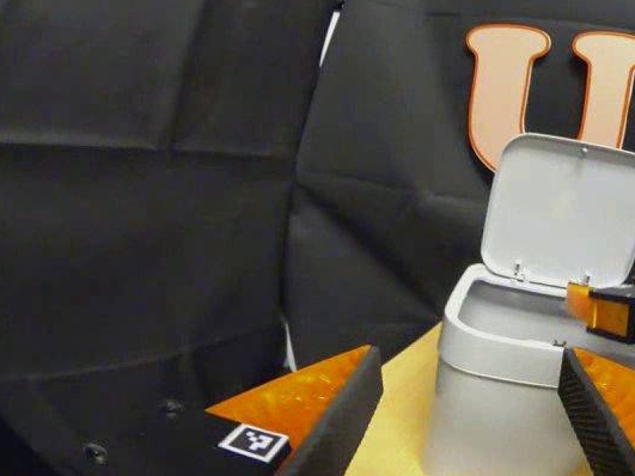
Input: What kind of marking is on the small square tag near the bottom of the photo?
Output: It has a blocky black and white pattern, like a printed code marker.
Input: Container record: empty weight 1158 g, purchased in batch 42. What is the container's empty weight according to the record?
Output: 1158 g
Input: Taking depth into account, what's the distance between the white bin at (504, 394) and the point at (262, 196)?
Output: ~61.1 centimeters.
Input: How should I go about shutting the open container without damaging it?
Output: Swing the top down gently on its hinges.
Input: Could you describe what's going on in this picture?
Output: A pale container with its hinged top standing open sits on a light wooden surface, in front of dark creased fabric. Parts of a gripper with orange pieces reach in from the bottom of the view, and another orange and black piece is at the right by the container's opening. A large pale letter-like shape with an orange border is on the backdrop.
